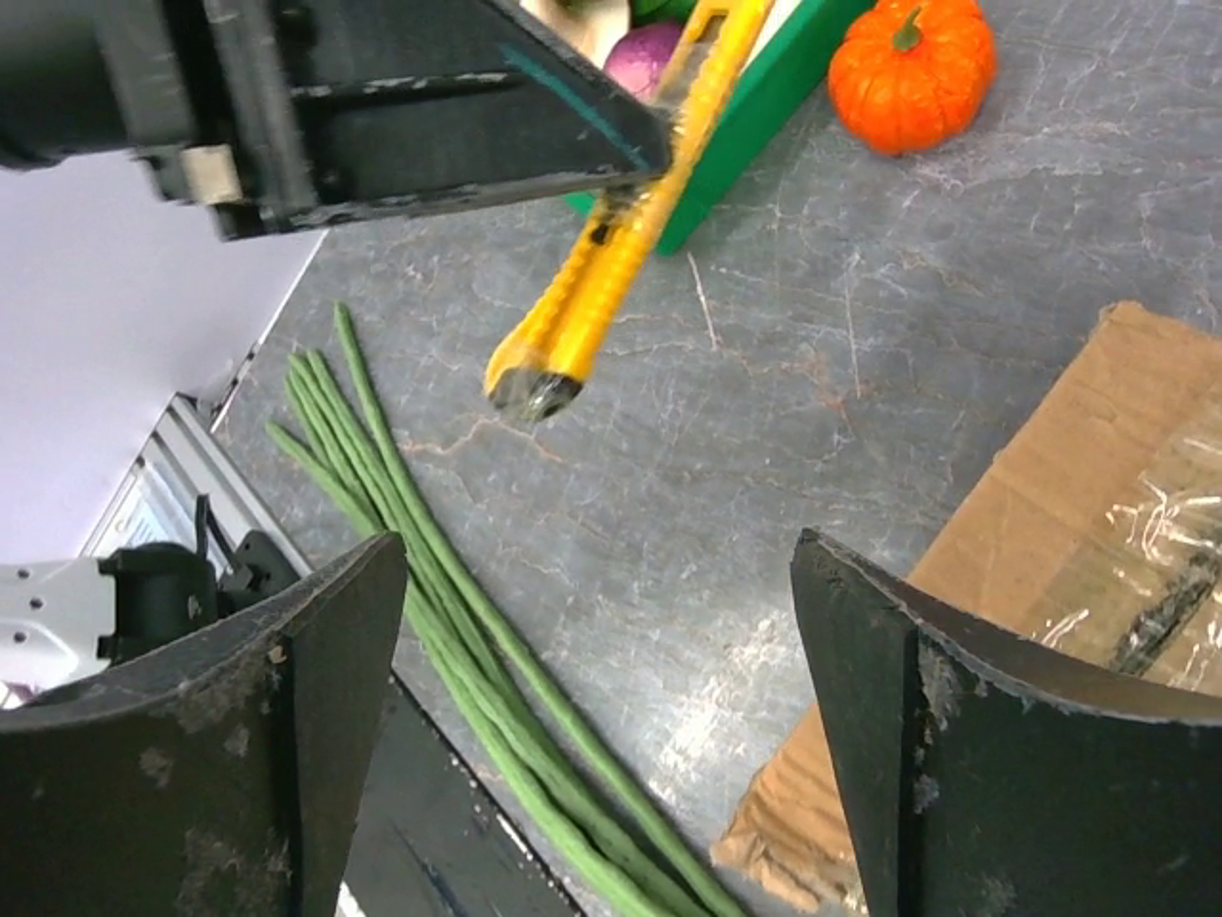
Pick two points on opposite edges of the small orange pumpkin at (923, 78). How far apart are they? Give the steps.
Real size ≈ 7.8 cm
Edge pixels: (829, 78), (993, 78)
Size in pixels = 993 − 829 = 164 px
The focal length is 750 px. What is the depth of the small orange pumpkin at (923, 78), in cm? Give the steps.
Depth = focal length × real size / size in pixels = 750 × 7.8 / 164 = 35.7 cm
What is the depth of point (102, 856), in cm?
6.1
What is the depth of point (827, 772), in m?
0.23
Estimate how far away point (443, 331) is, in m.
0.55
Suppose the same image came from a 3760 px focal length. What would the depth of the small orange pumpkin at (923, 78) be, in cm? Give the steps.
Depth = focal length × real size / size in pixels = 3760 × 7.8 / 164 = 178.8 cm
